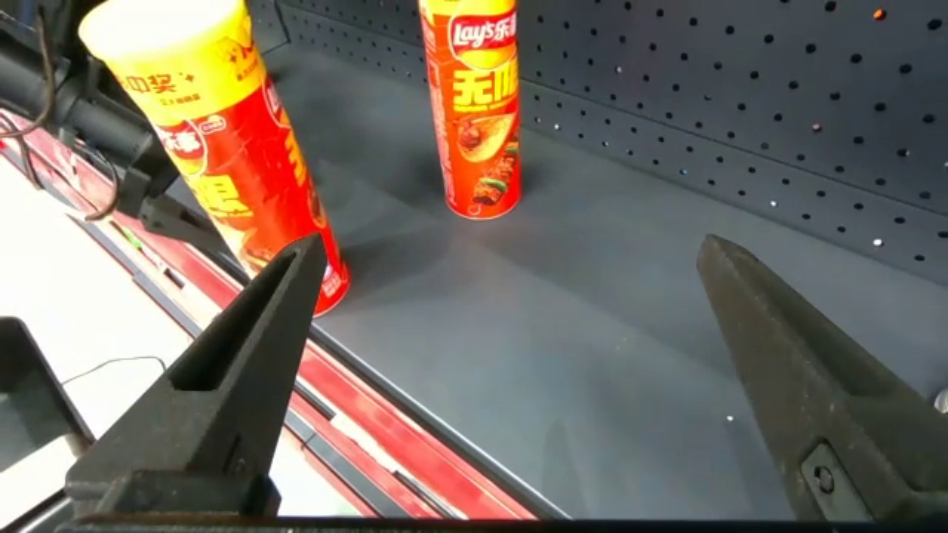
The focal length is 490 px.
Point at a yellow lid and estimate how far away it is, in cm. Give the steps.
Position in the image: (137, 30)
Endpoints: (79, 31), (227, 31)
Span in pixels = 227 - 79 = 148 px
Actual span: about 6.6 cm
Distance = focal length * actual span / span in pixels = 490 * 6.6 / 148 = 21.9 cm
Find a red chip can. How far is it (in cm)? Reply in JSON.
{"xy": [175, 49], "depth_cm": 20.5}
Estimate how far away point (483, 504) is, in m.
0.29
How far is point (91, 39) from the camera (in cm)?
20.8
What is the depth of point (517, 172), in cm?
40.5
